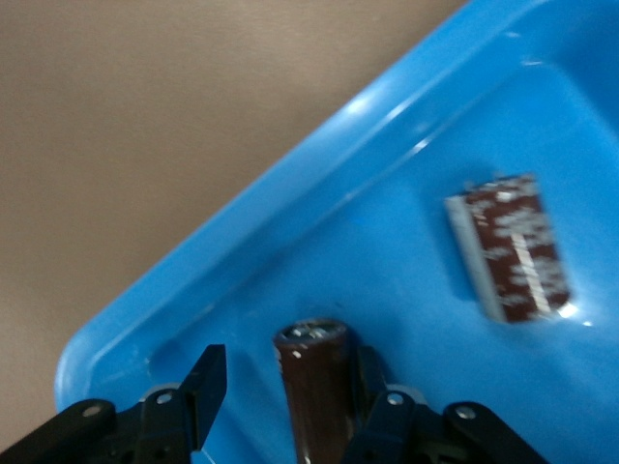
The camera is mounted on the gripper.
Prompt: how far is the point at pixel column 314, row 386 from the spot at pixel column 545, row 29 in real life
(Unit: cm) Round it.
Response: 14 centimeters

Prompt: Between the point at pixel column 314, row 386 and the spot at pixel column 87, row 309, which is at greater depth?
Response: The spot at pixel column 87, row 309

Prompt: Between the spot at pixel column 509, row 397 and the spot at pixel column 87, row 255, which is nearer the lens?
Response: The spot at pixel column 509, row 397

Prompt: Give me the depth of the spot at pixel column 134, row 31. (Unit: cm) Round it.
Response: 16 centimeters

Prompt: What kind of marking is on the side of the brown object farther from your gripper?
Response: Blurry pale printed lettering

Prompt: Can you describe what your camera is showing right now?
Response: Two brown cylindrical objects that look like capacitors are in a glossy blue tray on a tan surface, with one of them close to the black gripper fingers.

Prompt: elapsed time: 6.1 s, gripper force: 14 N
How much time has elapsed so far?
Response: 6.1 seconds have elapsed.

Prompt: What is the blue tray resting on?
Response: A plain tan surface

